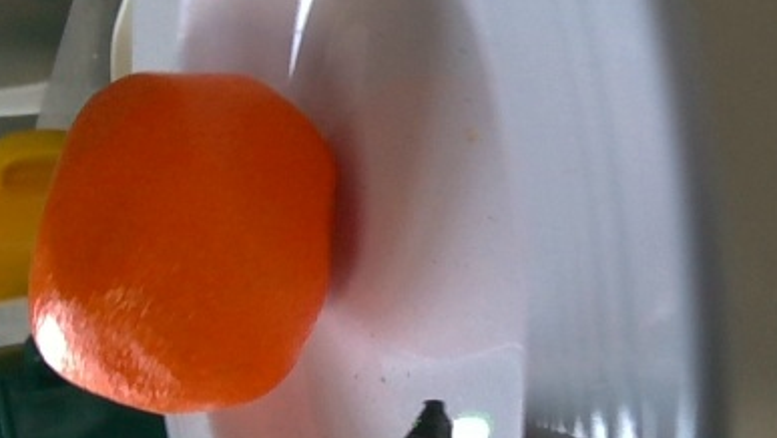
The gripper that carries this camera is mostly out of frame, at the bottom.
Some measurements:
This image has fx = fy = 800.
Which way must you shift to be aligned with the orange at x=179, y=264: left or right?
Left
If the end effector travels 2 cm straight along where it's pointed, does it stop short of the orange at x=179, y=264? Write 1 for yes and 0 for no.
1
